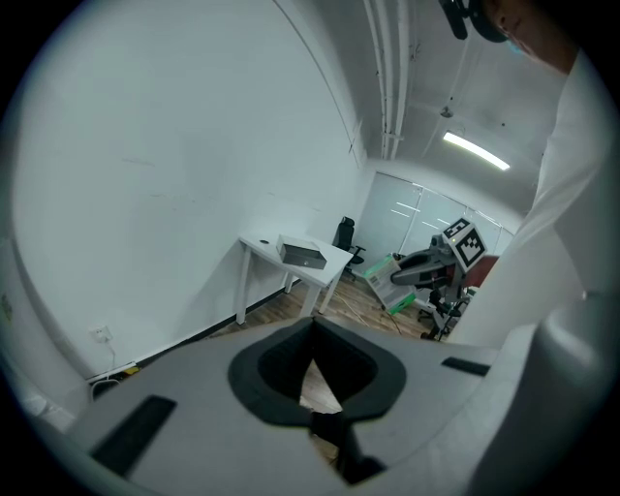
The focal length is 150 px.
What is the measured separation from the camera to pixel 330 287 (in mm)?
1453

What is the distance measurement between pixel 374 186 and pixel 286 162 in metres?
2.575

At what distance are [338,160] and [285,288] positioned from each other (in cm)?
167.0

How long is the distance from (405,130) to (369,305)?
11.754 ft

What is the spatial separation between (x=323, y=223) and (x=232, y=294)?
4.636 feet

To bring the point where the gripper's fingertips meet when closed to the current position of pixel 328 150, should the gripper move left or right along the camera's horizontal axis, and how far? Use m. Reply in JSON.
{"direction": "right", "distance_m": 0.186}

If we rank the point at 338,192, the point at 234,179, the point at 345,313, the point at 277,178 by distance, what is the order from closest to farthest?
1. the point at 234,179
2. the point at 277,178
3. the point at 345,313
4. the point at 338,192

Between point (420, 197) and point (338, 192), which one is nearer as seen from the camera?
point (338, 192)

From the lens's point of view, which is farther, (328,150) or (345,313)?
(345,313)

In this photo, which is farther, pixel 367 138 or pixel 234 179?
pixel 367 138

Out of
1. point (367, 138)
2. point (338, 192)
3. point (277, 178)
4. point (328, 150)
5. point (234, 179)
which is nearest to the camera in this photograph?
point (234, 179)

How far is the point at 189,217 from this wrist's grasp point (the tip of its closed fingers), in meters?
0.699

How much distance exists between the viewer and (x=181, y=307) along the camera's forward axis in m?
0.602

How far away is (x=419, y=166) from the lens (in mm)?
2374

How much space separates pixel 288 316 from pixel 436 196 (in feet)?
11.127

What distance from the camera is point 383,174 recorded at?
2.738m

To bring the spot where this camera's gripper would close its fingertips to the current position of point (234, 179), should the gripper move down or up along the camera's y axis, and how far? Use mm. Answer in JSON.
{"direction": "up", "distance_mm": 396}

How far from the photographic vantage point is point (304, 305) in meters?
0.749

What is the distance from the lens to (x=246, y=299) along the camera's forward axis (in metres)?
1.021

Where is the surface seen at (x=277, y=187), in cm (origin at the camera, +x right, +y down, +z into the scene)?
(-22.2, -41.4, 95.1)

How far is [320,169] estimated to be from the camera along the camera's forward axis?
4.363 feet

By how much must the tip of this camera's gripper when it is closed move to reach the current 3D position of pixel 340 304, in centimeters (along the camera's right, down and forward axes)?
(39.2, 69.7, 170.7)

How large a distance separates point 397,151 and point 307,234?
282.7 centimetres

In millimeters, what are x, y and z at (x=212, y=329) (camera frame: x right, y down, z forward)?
(-697, 593, 853)

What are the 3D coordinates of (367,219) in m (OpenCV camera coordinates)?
(1.236, -0.601, 2.979)

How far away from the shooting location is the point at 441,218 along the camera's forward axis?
91.28 inches

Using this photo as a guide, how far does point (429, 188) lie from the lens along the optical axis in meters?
2.357
